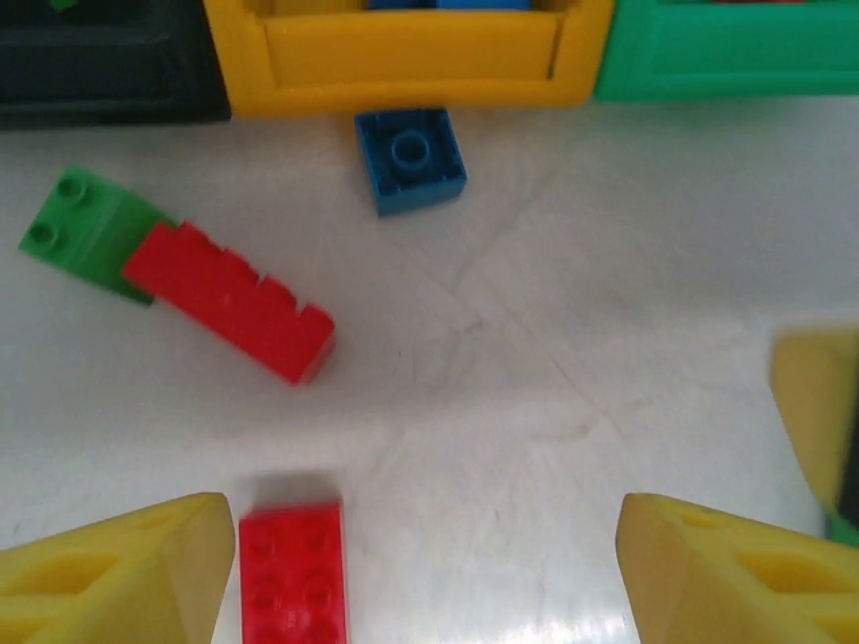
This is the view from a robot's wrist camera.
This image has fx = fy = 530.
To get my fingers lined up with the green brick at pixel column 90, row 224, which way and how far do I move sideways?
(A) right: 0.10 meters
(B) left: 0.10 meters
Answer:
B
What is the separation between the fingertips and the blue lego at pixel column 416, row 168?
(A) 0.24 meters
(B) 0.12 meters
Answer:
B
The green brick at pixel column 90, row 224: still ahead of the fingertips after they advance 0.039 meters in the direction they face?
(A) No
(B) Yes
Answer:
B
Gripper vs the green brick at pixel column 90, row 224 in the camera picture: move up or move down to point straight at it?
(A) up
(B) down
Answer:
A
